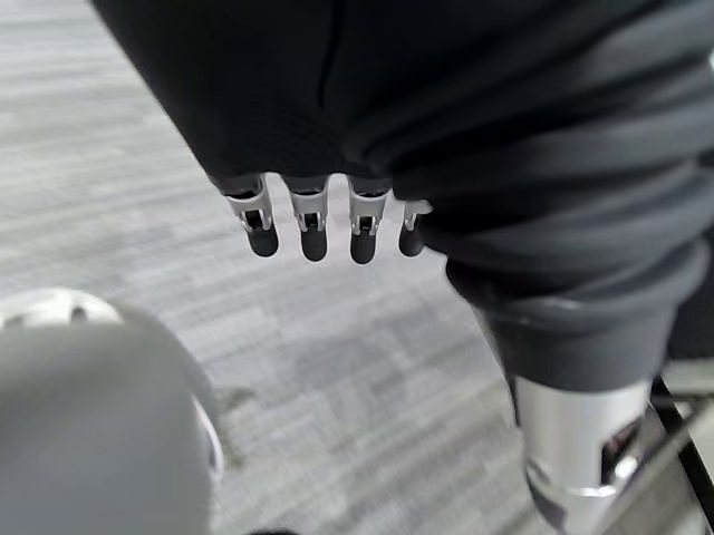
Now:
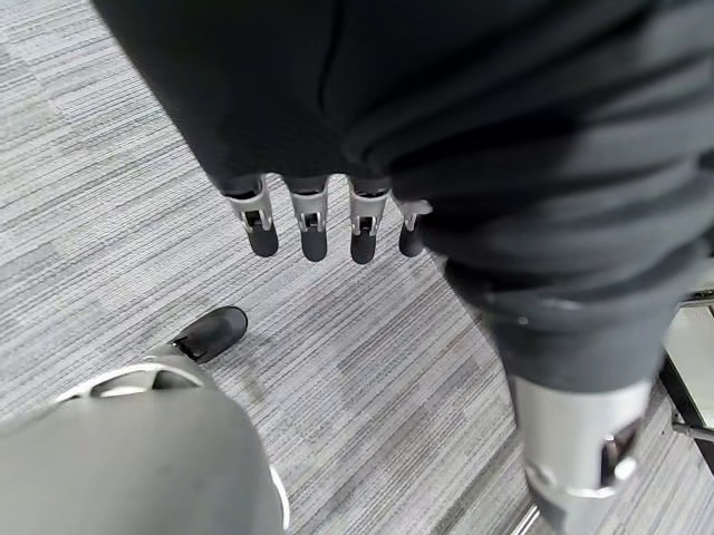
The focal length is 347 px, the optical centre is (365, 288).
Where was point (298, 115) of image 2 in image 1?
on the gripper
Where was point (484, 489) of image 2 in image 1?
out of view
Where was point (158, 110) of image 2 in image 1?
hidden
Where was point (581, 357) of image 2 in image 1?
on the gripper
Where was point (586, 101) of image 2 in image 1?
on the gripper
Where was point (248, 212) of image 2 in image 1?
on the gripper
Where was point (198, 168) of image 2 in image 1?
hidden
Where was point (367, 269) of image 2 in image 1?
[416, 307]
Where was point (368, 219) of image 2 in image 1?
on the gripper
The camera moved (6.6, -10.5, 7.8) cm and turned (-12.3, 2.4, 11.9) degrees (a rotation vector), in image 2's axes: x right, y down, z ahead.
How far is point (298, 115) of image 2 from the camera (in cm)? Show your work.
In image 1: it moves with the camera, so can't triangulate
Estimated depth ≈ 6.3 cm
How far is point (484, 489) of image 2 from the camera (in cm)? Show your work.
In image 1: out of view, so can't triangulate
Estimated depth ≈ 73.9 cm
